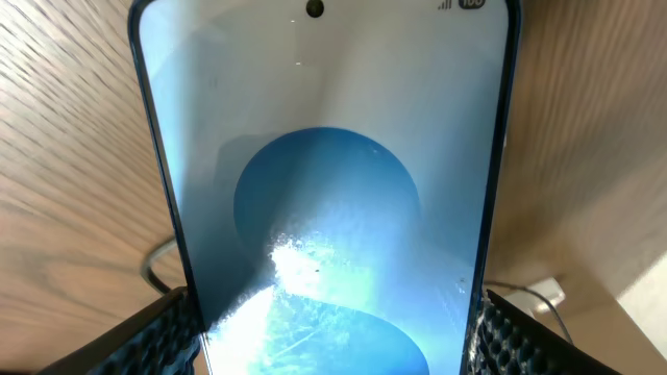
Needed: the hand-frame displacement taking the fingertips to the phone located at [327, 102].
Left 0.0 in / up 2.3 in / back 0.1 in
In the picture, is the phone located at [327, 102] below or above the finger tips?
Above
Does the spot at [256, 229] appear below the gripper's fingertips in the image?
No
